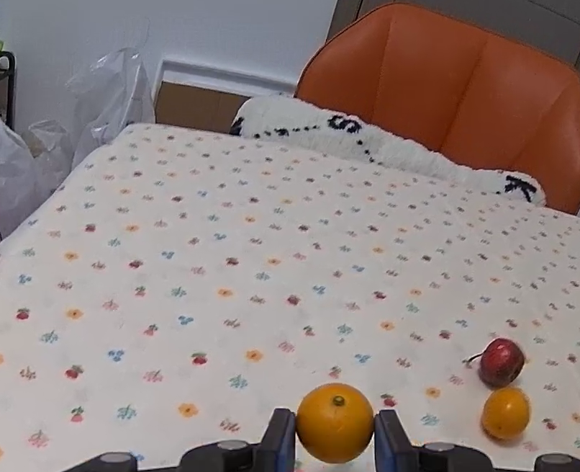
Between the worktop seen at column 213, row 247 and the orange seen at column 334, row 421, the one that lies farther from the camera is the worktop.
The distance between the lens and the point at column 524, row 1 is 155 centimeters.
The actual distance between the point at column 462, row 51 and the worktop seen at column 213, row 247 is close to 69 centimeters.
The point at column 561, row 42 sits 162 centimeters from the camera.
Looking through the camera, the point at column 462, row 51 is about 84 centimeters away.
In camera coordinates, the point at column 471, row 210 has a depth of 49 centimeters.
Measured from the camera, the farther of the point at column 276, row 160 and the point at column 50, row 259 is the point at column 276, row 160.
